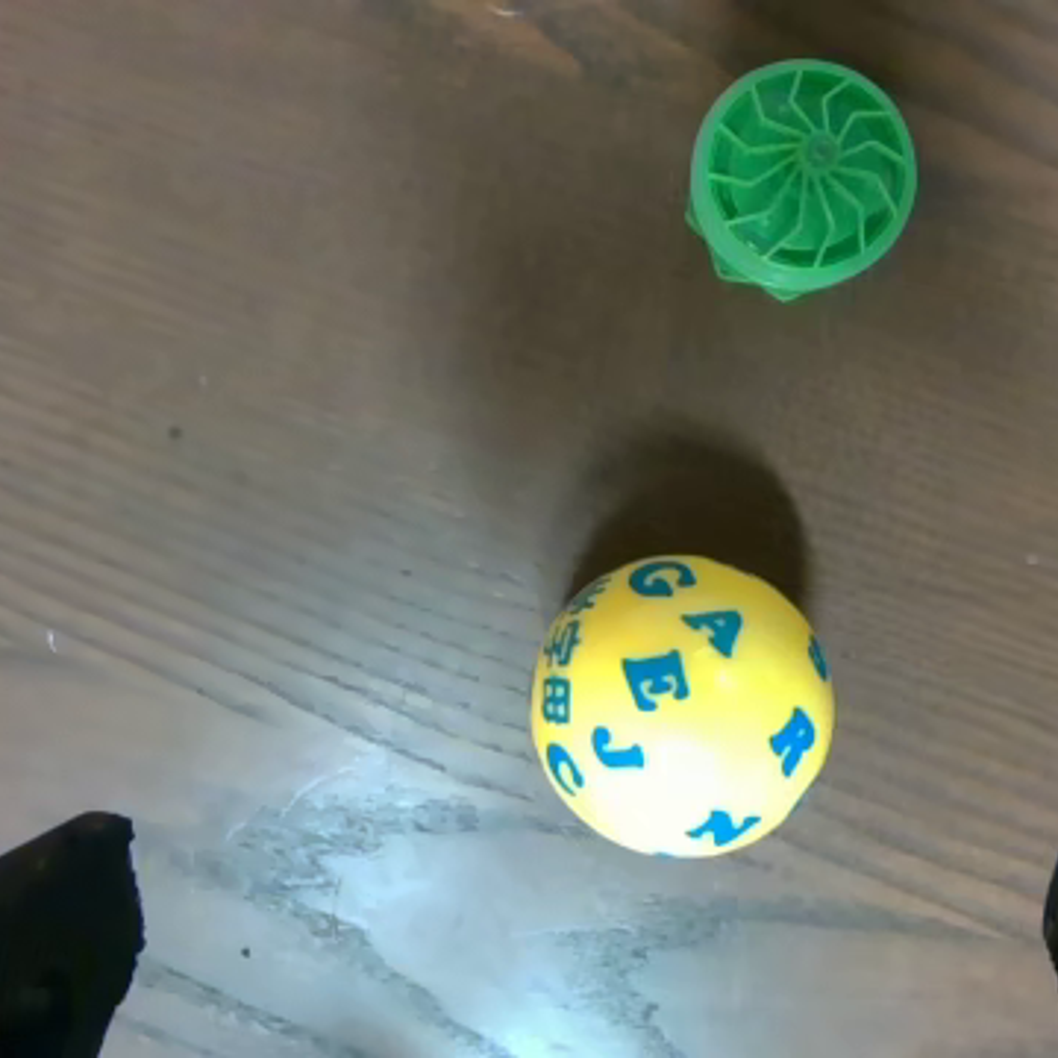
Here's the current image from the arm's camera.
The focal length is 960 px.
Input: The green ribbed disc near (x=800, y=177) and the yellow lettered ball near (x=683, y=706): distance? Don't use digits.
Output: One hundred twenty-three millimetres.
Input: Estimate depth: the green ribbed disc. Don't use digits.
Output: Two hundred seventeen millimetres.
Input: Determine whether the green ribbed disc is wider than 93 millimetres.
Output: Nope.
